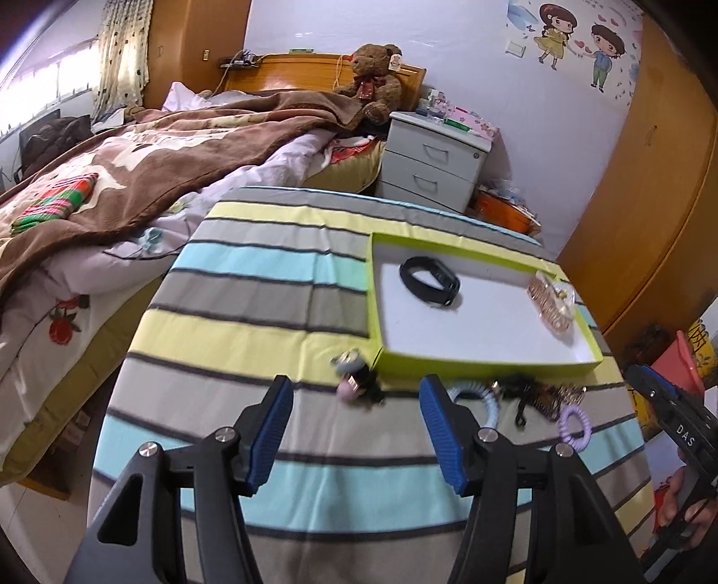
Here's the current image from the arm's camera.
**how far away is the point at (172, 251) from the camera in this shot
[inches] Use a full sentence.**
The distance between the lens and the point at (172, 251) is 15.7 in.

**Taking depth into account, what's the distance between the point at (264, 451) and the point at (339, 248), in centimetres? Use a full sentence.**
The vector from the point at (264, 451) to the point at (339, 248) has a length of 25.5 cm.

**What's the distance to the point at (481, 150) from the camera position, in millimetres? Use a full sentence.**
Seen from the camera, the point at (481, 150) lies at a depth of 810 mm.

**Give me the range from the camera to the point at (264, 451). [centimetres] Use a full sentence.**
From the lens, the point at (264, 451) is about 7.7 cm away.

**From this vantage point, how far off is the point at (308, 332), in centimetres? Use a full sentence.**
The range from the camera to the point at (308, 332) is 22.2 cm.

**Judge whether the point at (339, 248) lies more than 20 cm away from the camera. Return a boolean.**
True

